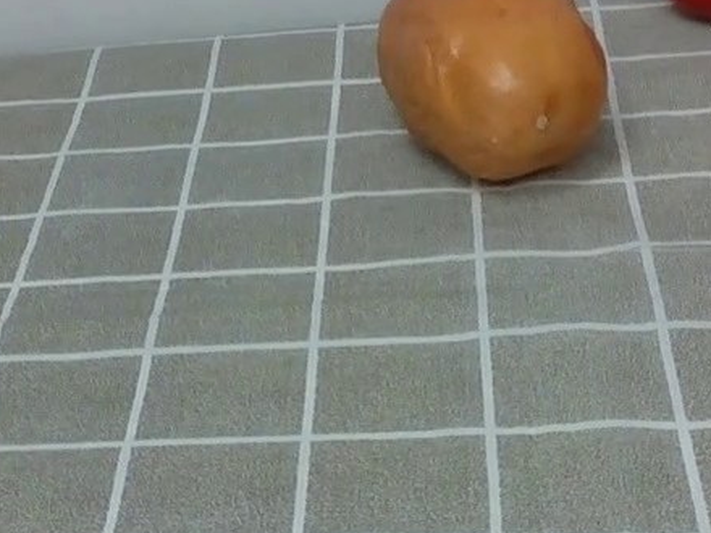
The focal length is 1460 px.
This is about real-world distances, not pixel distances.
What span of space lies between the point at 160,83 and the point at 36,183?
2.12 inches

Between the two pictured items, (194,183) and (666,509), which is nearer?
(666,509)

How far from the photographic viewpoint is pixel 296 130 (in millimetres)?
390

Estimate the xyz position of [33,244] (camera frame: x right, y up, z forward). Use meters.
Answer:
(-0.079, 0.005, 0.357)

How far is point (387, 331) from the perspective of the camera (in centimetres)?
32.3

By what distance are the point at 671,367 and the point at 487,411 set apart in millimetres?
40

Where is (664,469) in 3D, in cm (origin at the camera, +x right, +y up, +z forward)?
(6.0, -4.0, 28.7)

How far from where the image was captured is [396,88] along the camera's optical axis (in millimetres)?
365

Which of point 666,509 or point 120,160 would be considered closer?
point 666,509

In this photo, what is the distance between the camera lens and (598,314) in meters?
0.324

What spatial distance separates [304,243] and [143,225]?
0.042 metres

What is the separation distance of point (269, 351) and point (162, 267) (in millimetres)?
42

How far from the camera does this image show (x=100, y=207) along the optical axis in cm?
36.7

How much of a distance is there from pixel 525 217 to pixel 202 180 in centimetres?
8.3

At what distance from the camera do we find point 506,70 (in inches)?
13.32

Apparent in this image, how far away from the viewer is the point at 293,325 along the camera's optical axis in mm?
327

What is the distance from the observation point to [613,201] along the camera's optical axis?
35.7cm

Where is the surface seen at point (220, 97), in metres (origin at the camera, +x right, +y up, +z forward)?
(-0.037, 0.046, 0.405)

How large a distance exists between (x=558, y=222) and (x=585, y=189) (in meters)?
0.015

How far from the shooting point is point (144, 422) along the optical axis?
1.000 feet
